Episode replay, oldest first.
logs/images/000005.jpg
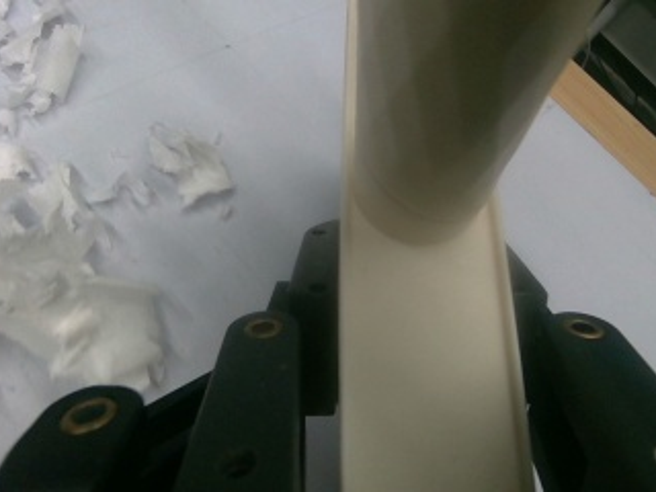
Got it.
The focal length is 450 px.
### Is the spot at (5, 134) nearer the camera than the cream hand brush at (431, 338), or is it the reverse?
the cream hand brush at (431, 338)

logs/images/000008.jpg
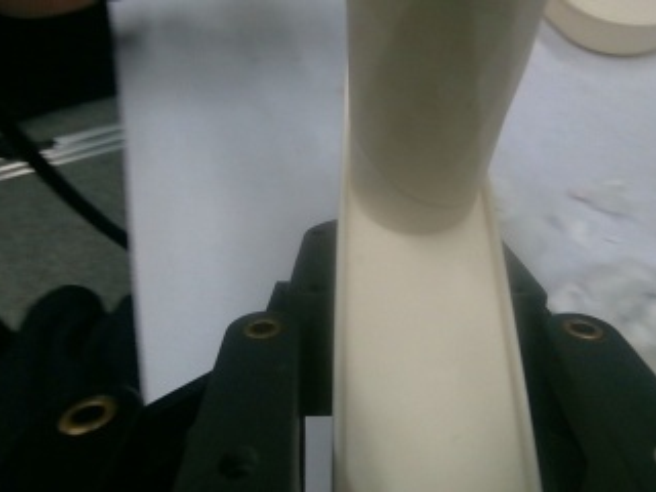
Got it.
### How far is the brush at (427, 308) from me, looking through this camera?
approximately 3.0 inches

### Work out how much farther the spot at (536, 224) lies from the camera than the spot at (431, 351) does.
approximately 3.9 inches

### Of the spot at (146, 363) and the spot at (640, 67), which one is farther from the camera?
the spot at (640, 67)

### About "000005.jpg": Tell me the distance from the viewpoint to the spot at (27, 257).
approximately 5.5 inches

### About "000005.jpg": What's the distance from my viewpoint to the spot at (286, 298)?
approximately 3.4 inches

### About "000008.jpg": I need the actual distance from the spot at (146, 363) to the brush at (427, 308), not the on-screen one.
approximately 4.8 inches

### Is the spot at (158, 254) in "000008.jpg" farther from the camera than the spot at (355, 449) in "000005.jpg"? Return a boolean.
true

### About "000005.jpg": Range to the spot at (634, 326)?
approximately 7.9 inches

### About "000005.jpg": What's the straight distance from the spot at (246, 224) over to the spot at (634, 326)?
approximately 7.3 inches

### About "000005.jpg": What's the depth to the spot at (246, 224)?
approximately 6.5 inches

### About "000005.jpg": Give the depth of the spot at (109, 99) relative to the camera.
approximately 6.8 inches

